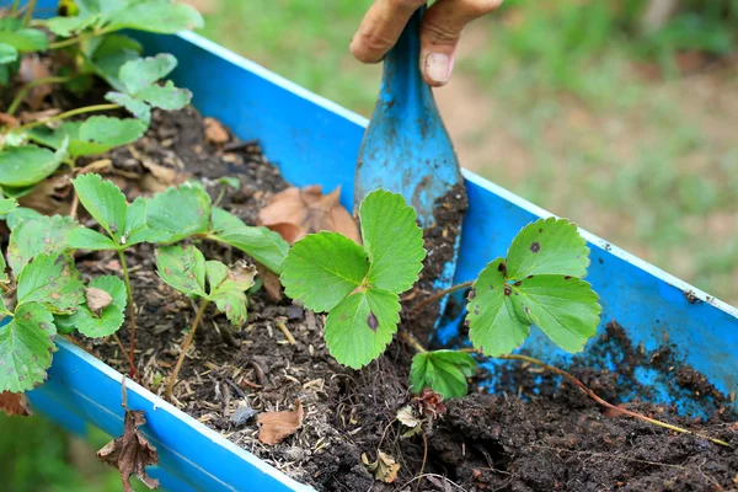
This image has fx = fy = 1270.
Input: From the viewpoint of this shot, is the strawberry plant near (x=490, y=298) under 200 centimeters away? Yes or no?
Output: yes
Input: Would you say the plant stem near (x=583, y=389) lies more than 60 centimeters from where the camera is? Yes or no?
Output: yes
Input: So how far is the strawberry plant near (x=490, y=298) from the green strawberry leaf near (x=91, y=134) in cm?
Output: 31.8 centimeters
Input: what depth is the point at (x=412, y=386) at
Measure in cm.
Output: 81.3 centimeters
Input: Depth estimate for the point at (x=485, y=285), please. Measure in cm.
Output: 77.8 centimeters
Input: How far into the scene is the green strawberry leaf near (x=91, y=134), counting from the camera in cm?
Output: 89.9 centimeters
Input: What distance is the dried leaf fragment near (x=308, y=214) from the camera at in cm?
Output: 91.7 centimeters
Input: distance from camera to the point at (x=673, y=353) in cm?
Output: 84.8 centimeters
